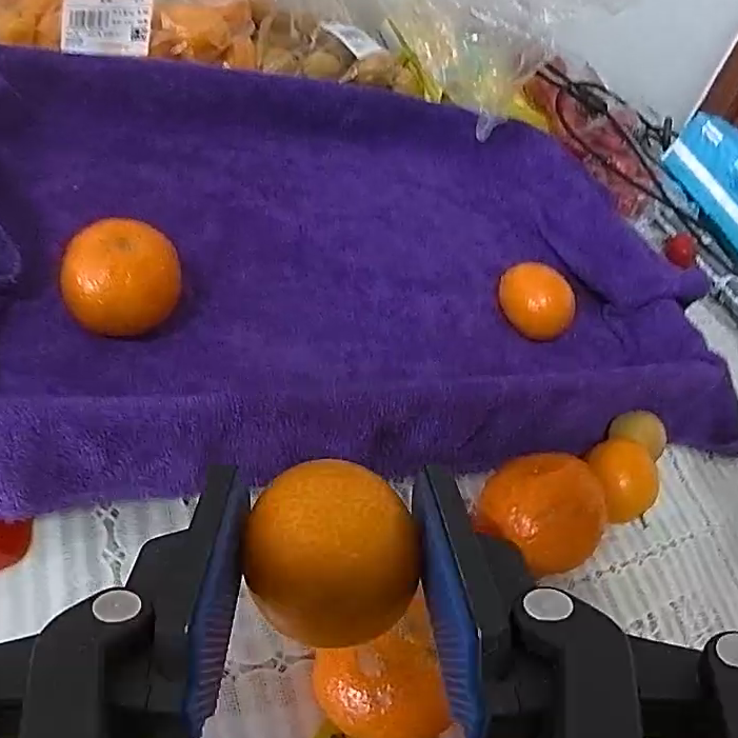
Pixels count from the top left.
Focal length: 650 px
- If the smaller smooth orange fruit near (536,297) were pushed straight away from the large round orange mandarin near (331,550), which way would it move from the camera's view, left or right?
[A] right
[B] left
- A
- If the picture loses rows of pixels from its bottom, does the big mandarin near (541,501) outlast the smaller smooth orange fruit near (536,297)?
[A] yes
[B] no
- B
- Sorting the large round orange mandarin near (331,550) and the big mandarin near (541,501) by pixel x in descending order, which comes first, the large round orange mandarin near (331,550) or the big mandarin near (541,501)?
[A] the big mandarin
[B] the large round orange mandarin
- A
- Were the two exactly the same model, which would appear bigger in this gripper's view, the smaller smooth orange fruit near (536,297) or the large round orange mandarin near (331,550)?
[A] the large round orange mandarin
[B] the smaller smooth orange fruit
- A
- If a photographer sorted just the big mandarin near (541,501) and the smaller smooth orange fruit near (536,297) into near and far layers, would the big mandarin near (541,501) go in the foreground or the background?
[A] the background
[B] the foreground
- B
